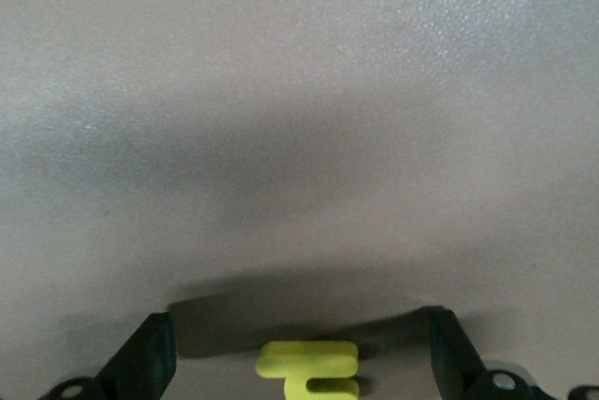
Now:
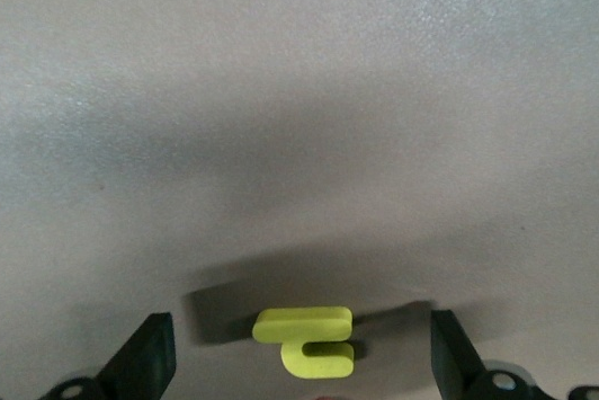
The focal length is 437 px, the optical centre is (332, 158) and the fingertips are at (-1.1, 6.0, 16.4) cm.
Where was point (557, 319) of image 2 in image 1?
[564, 334]
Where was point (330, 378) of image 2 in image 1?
out of view
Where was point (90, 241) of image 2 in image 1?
[83, 254]
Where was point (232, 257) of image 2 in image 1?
[226, 271]
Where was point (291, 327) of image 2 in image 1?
[295, 361]
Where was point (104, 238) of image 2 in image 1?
[97, 251]
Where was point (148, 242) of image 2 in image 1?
[140, 255]
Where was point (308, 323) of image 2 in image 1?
[313, 358]
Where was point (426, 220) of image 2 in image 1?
[429, 236]
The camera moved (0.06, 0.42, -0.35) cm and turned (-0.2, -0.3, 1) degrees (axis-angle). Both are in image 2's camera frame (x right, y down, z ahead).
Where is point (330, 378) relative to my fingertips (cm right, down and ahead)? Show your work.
Same point in image 1: out of view, so can't triangulate
Depth by eye ≈ 15.9 cm
Right of the camera = (x - centre x) * depth / focal length = (330 - 332) * 15.9 / 437 = -0.1 cm
Down from the camera = (y - centre y) * depth / focal length = (378 - 158) * 15.9 / 437 = 8.0 cm
From the fingertips = (right, down, depth) - fingertips = (-0.1, 8.0, 15.9) - (-1.1, 6.0, 16.4) = (1.0, 2.0, -0.5) cm
If I closed now, would that point be between the fingertips? no
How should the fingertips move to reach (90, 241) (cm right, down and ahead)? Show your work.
Same point in image 1: (83, 254)
Lens distortion: small
With the camera's turn undone = (83, 254) rotated by (0.2, 0.3, -1) degrees = (88, 256)
Shift in y = 256 - 241 = 15 px
Pixels from centre = 256 - 158 = 98 px
Depth = (focal length * move down - pixels from centre * move ahead) / shift = (437 * 0.42 - 98 * (-0.35)) / 15 = (183.54 - (-34.3)) / 15 = 217.84 / 15 = 14.5 cm
Right of the camera = (x - centre x) * depth / focal length = (90 - 332) * 14.5 / 437 = -8.0 cm
Down from the camera = (y - centre y) * depth / focal length = (241 - 158) * 14.5 / 437 = 2.8 cm
From the fingertips = (right, down, depth) - fingertips = (-8.0, 2.8, 14.5) - (-1.1, 6.0, 16.4) = (-6.9, -3.2, -1.9) cm
If I closed now, would that point be between the fingertips? no
